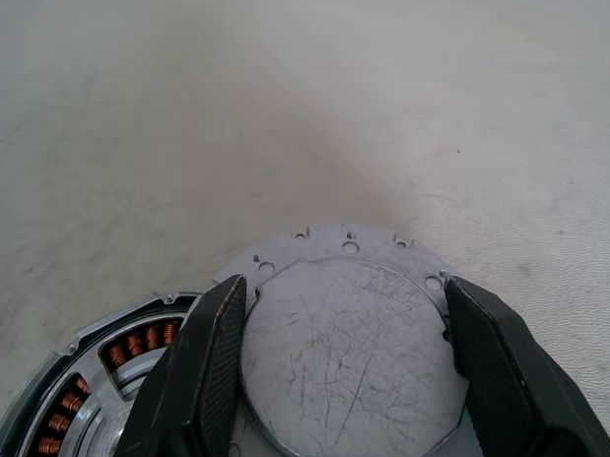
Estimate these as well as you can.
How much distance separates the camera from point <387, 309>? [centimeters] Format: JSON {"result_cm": 9.8}
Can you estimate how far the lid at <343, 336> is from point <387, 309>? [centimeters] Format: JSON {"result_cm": 1.3}
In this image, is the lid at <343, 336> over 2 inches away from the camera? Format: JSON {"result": true}
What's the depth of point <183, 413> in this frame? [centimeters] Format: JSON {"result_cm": 6.2}
